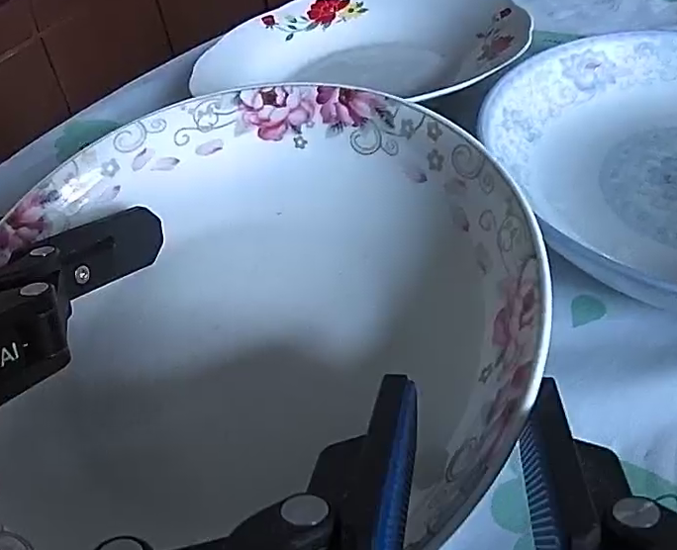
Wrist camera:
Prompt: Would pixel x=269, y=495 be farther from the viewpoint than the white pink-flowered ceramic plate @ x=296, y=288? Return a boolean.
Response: false

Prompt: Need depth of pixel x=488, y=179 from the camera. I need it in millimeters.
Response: 150 mm

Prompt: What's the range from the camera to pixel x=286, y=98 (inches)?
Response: 7.6 in

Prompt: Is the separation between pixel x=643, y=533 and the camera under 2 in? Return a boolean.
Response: false

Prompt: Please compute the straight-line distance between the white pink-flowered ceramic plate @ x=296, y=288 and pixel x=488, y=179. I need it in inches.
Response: 2.4 in

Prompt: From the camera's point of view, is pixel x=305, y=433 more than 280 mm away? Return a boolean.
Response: false

